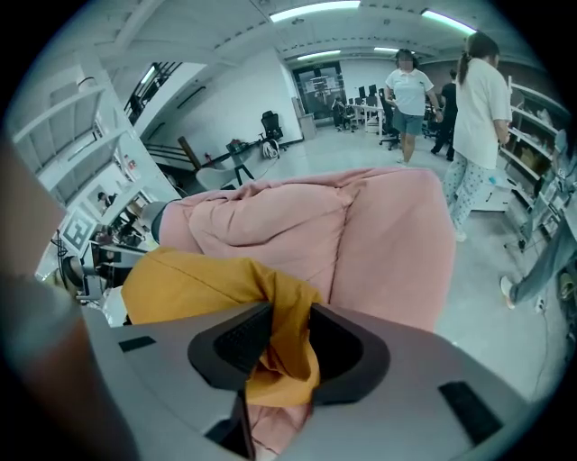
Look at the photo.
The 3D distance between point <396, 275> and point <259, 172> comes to 3.17 meters.
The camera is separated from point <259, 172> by 2.84 meters.
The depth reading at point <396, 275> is 0.13 meters.
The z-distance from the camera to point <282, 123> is 3.22 meters.
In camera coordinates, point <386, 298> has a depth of 0.14 meters.
